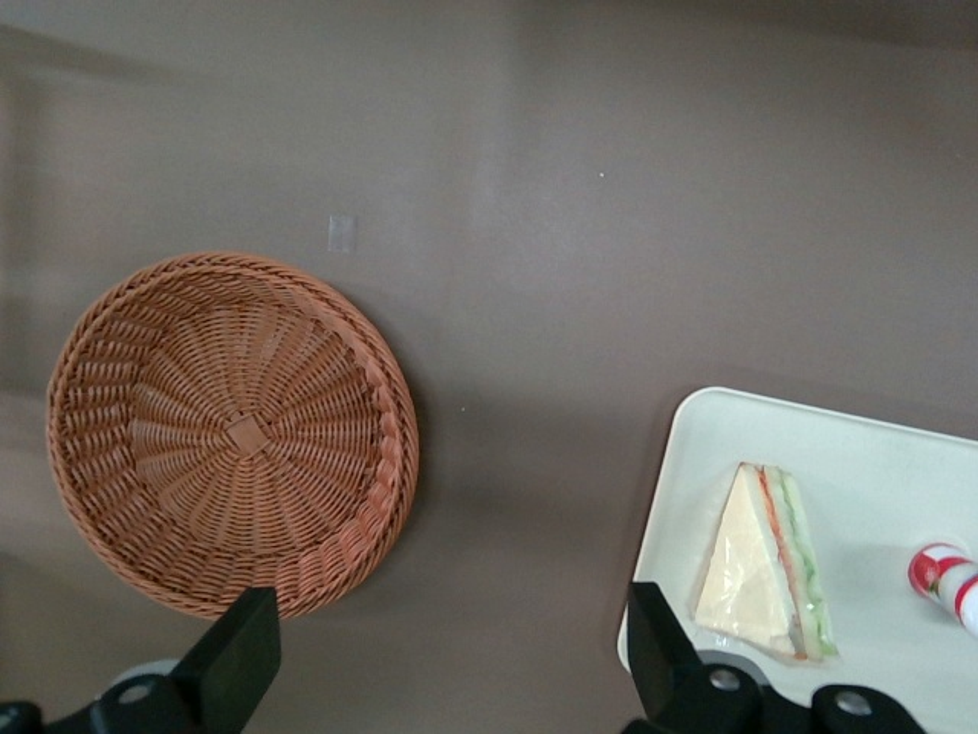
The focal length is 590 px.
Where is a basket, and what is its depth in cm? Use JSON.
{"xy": [231, 428], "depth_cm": 49.7}
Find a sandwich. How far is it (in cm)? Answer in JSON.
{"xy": [763, 557], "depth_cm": 47.0}
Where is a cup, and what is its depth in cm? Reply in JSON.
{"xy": [946, 577], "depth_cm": 46.5}
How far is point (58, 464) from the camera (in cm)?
46.2
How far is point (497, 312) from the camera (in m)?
0.493
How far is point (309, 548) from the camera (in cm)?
50.9
